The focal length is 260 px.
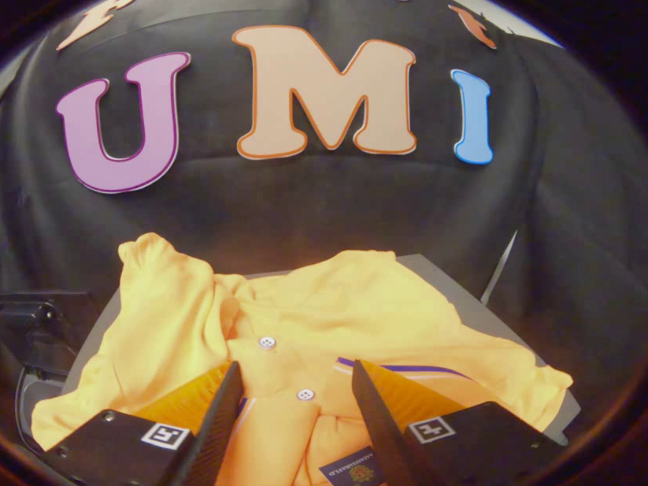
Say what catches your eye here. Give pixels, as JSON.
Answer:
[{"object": "yellow polo shirt", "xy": [342, 302]}]

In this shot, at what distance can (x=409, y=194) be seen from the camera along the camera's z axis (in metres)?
0.500

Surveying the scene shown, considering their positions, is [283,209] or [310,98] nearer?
[310,98]

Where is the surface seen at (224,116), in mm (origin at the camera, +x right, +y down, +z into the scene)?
(-151, -235, 343)

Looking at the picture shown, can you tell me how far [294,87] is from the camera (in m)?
0.331

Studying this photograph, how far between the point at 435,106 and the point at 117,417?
0.618m

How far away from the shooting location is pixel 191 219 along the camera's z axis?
42.5 centimetres

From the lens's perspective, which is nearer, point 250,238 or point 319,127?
point 319,127

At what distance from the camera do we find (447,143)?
1.537 feet

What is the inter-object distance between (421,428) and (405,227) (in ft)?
1.674

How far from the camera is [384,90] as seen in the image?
372 mm

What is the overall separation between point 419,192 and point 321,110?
0.271 metres

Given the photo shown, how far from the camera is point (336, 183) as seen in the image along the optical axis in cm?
45.0

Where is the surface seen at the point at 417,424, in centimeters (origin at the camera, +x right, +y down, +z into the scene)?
(3.4, 6.9, 6.2)

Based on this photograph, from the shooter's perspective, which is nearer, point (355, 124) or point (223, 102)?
point (223, 102)

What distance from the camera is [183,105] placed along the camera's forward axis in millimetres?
314

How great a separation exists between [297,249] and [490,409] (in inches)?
18.09

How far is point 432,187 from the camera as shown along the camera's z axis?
0.507m
